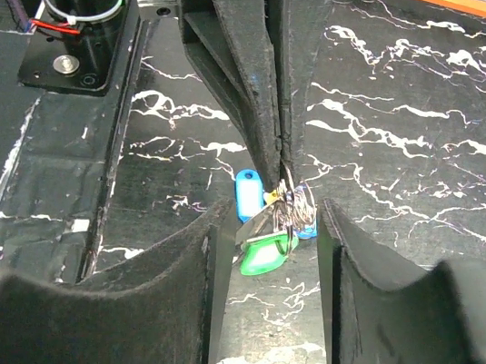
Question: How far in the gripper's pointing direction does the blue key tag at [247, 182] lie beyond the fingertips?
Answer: About 0.113 m.

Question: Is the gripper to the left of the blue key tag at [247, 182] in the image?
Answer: No.

